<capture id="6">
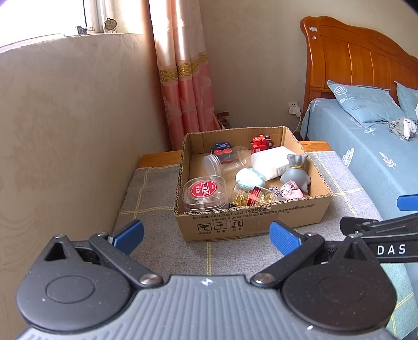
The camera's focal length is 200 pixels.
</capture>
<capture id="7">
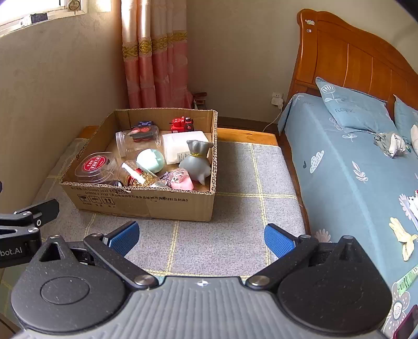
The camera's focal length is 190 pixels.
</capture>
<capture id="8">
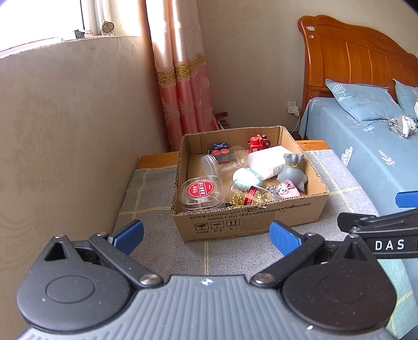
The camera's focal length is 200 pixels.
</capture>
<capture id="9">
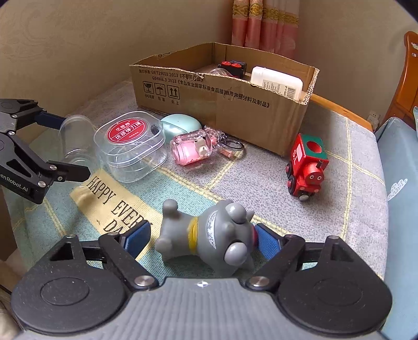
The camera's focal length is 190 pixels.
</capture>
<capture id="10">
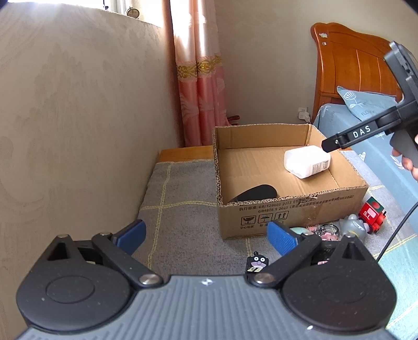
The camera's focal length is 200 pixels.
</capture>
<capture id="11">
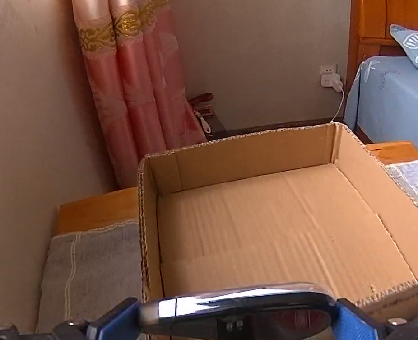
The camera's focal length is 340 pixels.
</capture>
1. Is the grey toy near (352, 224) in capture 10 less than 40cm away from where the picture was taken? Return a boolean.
true
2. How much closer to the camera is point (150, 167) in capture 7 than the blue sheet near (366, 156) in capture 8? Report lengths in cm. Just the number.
31.2
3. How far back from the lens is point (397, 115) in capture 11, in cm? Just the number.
99.8
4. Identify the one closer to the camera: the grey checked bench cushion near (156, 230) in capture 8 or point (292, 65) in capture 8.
grey checked bench cushion near (156, 230) in capture 8
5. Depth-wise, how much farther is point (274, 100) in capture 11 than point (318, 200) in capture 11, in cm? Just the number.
108.8
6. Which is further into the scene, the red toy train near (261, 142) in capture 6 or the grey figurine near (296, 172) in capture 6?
red toy train
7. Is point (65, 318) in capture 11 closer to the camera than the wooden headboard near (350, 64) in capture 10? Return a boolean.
true
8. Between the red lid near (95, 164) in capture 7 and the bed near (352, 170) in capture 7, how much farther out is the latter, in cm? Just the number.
28.2
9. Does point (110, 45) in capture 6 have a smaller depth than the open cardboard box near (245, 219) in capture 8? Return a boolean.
false
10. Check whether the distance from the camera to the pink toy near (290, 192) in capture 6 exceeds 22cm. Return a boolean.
true
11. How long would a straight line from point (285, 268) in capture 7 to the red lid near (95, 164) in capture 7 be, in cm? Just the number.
33.1
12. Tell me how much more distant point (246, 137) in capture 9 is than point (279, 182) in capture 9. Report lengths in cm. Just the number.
3.1
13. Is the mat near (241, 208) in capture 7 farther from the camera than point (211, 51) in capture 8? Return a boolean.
false
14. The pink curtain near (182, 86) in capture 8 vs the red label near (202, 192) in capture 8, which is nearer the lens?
red label
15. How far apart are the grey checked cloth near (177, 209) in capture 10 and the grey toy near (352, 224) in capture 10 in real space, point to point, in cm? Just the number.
29.8
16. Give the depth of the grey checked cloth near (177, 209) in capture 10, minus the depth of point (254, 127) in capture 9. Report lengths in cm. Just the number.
12.7
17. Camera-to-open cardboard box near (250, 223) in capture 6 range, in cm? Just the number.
28.9
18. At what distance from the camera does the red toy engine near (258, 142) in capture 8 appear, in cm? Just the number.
43.9
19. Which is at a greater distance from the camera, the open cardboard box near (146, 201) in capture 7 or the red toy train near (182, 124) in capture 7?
red toy train
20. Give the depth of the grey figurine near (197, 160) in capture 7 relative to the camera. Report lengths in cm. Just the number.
32.4
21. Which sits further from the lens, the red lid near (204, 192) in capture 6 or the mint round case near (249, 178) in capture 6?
mint round case
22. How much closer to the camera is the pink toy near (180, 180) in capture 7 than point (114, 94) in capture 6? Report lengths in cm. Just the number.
7.7
